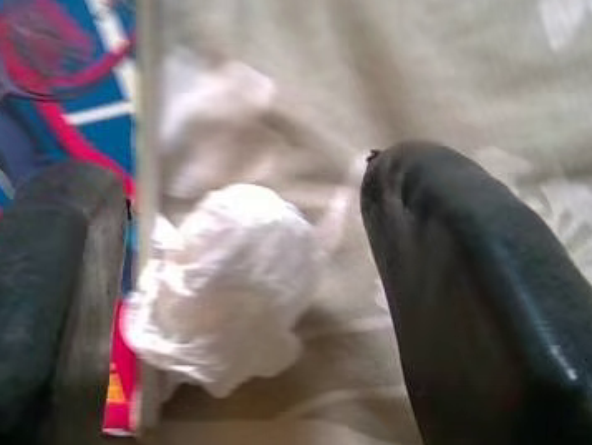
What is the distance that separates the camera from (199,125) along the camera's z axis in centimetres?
14.7

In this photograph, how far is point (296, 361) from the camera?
136mm

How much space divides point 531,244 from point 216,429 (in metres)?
0.089

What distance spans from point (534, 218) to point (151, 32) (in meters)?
0.112

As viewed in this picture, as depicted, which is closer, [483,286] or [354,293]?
[483,286]

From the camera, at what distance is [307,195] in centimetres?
14.3

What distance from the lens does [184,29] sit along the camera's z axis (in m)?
0.157

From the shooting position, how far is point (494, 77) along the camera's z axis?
0.144 meters

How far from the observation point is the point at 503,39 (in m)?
0.146

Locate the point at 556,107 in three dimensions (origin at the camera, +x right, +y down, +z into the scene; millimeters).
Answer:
(52, -23, 140)

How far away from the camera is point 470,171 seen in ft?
0.271

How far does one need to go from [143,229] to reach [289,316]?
3.6 centimetres

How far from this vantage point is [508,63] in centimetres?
14.4

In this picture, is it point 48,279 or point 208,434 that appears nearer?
point 48,279

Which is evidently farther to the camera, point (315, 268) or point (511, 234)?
point (315, 268)

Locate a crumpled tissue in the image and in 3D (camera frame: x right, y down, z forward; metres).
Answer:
(221, 279), at (-0.013, 0.010, 0.118)

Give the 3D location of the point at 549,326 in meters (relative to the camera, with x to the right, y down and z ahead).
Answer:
(0.022, 0.009, 0.060)
